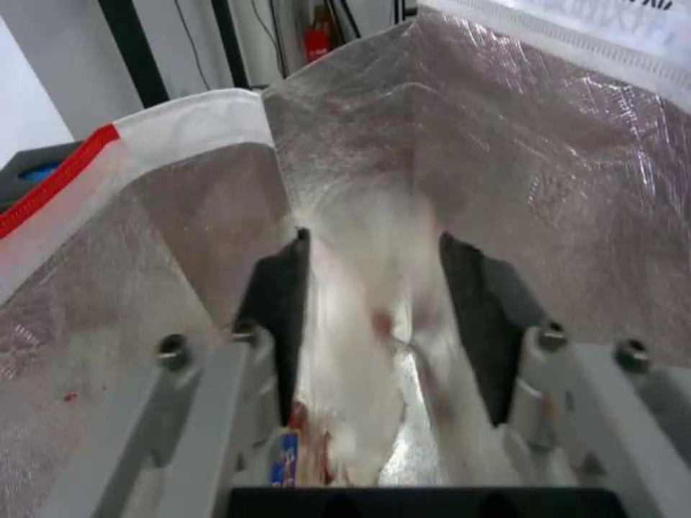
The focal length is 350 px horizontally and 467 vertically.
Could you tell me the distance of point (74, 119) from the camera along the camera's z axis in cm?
65.1

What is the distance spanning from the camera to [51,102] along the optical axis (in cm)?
60.8

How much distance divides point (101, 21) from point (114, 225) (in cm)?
72.8

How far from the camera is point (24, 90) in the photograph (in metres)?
0.595

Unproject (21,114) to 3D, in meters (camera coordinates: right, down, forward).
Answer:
(-0.578, -0.194, 0.618)

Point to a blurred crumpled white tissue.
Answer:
[366, 317]

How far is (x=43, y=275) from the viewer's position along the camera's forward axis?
179 millimetres

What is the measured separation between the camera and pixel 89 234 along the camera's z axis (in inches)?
7.60

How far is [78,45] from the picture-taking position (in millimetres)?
662

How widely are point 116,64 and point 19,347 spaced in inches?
29.89

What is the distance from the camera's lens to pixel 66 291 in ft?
0.618

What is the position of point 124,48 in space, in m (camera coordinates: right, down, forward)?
(-0.439, -0.313, 0.684)

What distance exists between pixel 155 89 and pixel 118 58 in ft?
0.359

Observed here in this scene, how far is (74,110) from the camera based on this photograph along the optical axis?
65.2 centimetres
